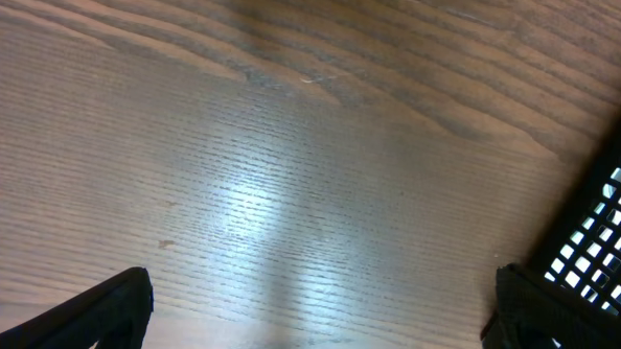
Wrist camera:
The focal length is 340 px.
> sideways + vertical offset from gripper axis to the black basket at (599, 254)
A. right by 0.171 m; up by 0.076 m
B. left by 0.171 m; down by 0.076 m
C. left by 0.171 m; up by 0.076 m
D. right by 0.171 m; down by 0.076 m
D
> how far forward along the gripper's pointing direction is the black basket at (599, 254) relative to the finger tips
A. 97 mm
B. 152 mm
A
